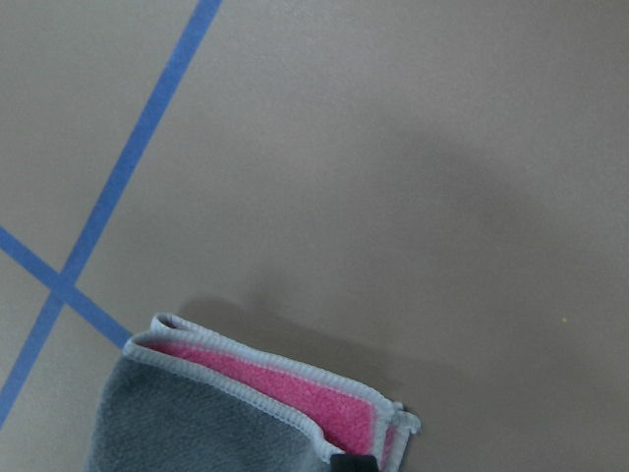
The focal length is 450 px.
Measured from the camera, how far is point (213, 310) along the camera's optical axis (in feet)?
0.674

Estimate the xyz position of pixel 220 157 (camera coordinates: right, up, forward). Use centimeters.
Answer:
(-4.2, 3.4, 20.1)

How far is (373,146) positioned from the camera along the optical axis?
18.4cm

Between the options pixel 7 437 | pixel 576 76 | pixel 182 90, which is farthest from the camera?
pixel 7 437

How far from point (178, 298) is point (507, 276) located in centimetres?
14.2

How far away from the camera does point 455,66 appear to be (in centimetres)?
17.4

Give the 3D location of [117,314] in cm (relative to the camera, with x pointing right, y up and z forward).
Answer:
(-9.5, -3.9, 21.9)

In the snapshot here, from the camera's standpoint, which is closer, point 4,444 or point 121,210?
point 121,210

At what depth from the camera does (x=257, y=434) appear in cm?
18.1

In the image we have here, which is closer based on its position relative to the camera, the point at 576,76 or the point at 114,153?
the point at 576,76

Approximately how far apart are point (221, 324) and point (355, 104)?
0.368ft

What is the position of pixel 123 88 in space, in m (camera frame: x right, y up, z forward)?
(-0.090, 0.068, 0.213)

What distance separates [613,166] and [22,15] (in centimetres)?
27.6

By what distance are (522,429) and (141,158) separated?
199 millimetres

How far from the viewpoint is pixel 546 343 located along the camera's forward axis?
0.559ft

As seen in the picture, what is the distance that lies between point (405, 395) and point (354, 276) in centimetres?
5.3

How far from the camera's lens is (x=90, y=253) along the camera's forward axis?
0.726 feet

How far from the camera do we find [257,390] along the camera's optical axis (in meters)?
0.182

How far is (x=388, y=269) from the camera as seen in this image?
0.605 feet

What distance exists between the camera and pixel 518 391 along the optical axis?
6.84 inches

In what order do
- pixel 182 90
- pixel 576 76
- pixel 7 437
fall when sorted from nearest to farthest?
pixel 576 76 → pixel 182 90 → pixel 7 437

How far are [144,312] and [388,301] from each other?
0.377 ft

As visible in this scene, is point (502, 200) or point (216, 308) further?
point (216, 308)
